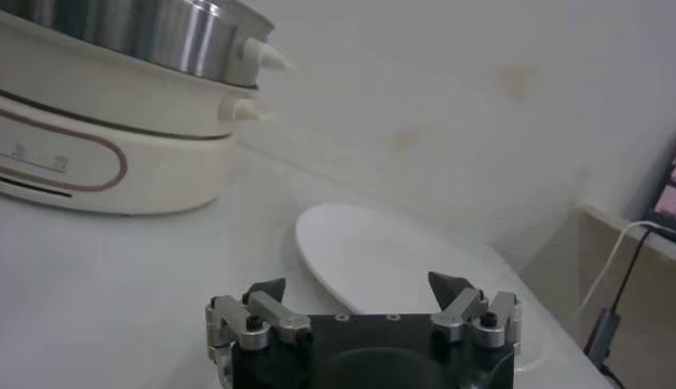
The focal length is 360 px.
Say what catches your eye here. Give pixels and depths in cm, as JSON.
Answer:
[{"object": "plate", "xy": [394, 254], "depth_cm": 49.3}, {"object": "steamer", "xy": [125, 104], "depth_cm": 30.2}]

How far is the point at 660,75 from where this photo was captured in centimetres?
67.6

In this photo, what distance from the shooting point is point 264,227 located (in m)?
0.442

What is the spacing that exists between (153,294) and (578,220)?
814 mm

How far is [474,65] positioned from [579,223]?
16.05 inches

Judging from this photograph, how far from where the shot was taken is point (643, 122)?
27.50 inches

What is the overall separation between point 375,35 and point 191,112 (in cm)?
45.4

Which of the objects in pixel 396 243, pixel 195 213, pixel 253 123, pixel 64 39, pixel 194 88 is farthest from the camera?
pixel 253 123

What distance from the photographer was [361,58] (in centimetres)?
68.6

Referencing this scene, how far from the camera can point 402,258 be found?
0.491m

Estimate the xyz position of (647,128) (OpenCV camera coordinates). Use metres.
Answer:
(0.622, -0.133, 0.701)

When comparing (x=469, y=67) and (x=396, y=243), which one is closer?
(x=396, y=243)

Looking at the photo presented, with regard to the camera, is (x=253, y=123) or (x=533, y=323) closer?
(x=533, y=323)

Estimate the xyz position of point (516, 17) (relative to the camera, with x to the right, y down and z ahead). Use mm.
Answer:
(333, -328, 657)

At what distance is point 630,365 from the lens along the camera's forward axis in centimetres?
66.2

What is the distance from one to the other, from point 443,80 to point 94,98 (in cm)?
58.5

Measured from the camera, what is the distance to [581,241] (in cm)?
75.3

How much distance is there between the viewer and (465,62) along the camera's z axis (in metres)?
0.680
